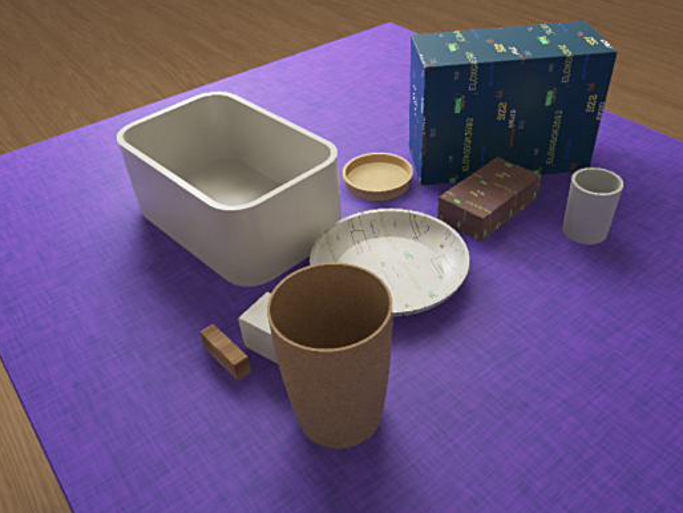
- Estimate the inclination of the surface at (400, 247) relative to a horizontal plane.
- 0 deg.
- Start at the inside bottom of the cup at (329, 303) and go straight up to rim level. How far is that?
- 5 inches.
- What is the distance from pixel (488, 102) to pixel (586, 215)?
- 7 inches.
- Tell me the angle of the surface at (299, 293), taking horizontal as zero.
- 89 deg.
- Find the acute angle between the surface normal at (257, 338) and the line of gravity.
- 90 deg.
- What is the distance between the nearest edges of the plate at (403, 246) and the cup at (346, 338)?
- 3 inches.
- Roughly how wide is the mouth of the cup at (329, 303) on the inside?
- 4 inches.
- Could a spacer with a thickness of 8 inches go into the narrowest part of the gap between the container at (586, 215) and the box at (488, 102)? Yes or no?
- No.
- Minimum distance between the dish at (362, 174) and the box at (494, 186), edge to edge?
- 3 inches.
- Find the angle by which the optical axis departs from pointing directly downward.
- 50 deg.
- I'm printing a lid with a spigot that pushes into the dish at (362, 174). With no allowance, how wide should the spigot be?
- 3 inches.
